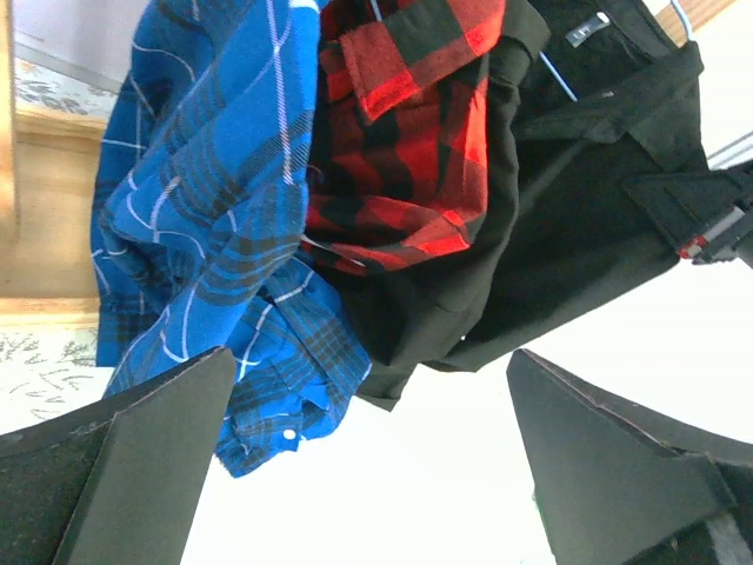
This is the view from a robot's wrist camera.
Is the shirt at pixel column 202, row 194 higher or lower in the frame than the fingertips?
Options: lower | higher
higher
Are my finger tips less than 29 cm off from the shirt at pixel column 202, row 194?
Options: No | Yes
Yes
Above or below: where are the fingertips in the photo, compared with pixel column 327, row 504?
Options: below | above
above
